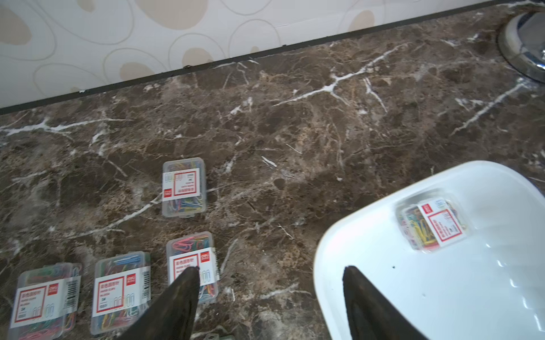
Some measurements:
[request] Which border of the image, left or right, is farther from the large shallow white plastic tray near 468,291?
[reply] Left
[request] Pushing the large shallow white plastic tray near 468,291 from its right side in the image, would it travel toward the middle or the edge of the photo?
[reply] The middle
